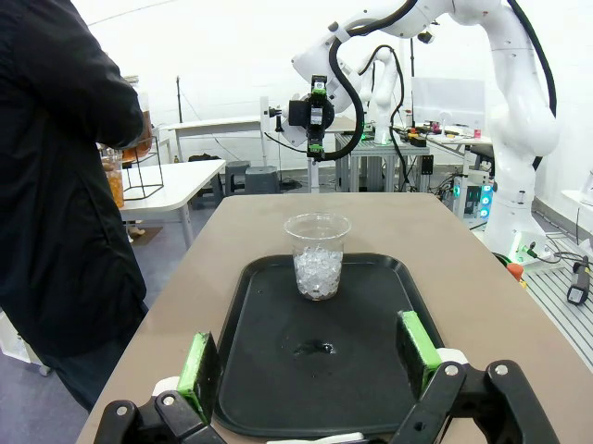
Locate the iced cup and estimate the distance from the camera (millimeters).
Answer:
(316, 255), 430 millimeters

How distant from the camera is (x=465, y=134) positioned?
237.9 centimetres

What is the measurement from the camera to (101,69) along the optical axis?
0.376 m

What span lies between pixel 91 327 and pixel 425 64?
4.064m

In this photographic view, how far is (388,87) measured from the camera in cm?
220.0

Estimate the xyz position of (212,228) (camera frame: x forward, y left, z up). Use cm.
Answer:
(73.3, 18.9, -0.3)

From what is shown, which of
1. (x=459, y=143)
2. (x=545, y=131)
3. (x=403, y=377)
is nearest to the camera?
(x=403, y=377)

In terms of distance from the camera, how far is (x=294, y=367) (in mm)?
358

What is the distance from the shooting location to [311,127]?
1.969ft

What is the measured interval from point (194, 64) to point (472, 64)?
339.9 cm

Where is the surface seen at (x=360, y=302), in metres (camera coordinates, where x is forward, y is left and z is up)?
(0.464, -0.090, -0.107)

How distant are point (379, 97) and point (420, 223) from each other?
183.4 cm

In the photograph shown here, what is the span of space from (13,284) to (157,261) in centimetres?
224.2

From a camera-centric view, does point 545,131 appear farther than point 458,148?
No

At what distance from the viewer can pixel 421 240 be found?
0.639m

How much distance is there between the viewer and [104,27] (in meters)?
3.463

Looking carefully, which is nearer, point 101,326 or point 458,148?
point 101,326

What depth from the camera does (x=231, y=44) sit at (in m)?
3.541
